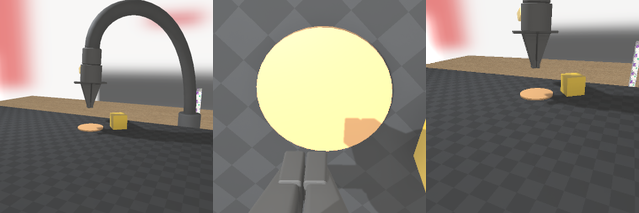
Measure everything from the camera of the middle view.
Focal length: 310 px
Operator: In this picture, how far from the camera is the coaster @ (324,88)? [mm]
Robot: 200 mm.
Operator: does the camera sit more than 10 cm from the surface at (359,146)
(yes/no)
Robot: Yes.
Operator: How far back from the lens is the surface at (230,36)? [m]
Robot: 0.193 m.
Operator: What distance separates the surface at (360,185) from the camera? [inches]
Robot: 9.4 in.
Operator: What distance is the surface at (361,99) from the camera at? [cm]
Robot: 20.2 cm.
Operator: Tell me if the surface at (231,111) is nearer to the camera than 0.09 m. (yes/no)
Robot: No.
